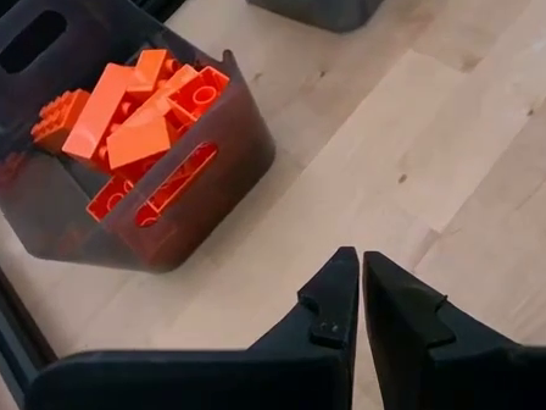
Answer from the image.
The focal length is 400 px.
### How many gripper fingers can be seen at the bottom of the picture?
There are two gripper fingers.

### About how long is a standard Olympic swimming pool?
An Olympic swimming pool is 50 metres long.

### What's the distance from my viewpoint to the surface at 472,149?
22.0 cm

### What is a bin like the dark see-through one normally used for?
Storing and sorting small items.

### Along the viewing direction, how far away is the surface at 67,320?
28.5 cm

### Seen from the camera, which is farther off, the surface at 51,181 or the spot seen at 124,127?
the surface at 51,181

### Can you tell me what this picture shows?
A black gripper is over a light wooden surface, near a dark translucent bin holding orange plastic bricks, with part of another dark container at the top.

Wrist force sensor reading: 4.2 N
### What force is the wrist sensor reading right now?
The wrist force sensor reads 4.2 N.

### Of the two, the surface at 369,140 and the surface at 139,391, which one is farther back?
the surface at 369,140

